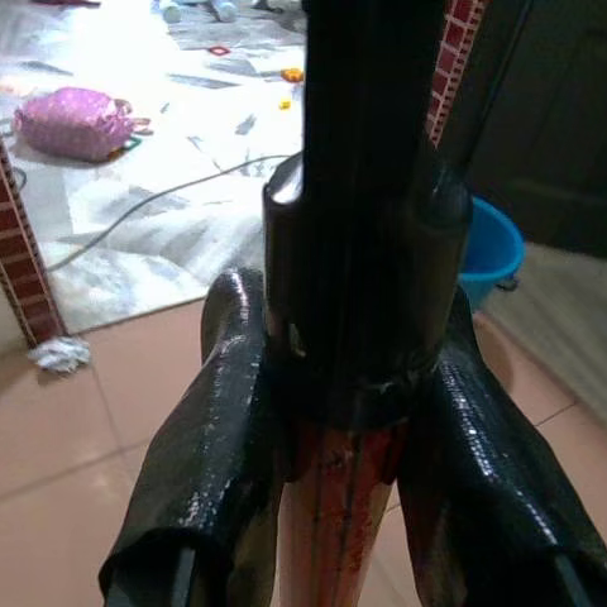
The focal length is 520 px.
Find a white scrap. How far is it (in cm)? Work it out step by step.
Location: (57, 355)
Edges: (28, 355), (90, 355)
Size in pixels = 90 - 28 = 62 px
Real size ≈ 11.2 cm
Depth = focal length × real size / size in pixels = 520 × 11.2 / 62 = 93.9 cm
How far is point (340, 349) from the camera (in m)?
0.060
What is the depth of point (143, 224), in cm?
127.3
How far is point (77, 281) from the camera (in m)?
1.123
